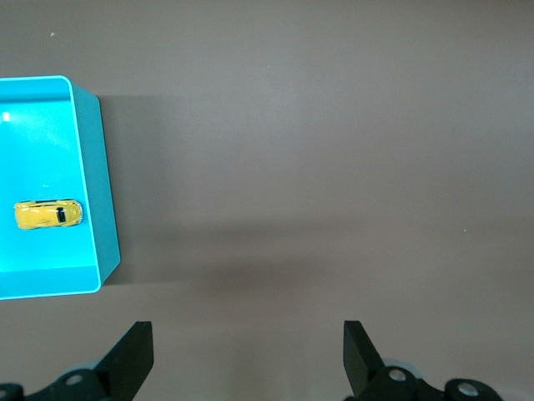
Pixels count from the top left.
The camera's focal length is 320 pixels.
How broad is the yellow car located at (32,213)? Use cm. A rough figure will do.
Somewhere near 4 cm.
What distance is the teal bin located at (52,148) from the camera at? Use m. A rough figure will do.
Around 0.56 m.
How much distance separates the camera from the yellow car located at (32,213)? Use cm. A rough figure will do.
54 cm.
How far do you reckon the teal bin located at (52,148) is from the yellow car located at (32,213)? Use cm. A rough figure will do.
Roughly 12 cm in a straight line.
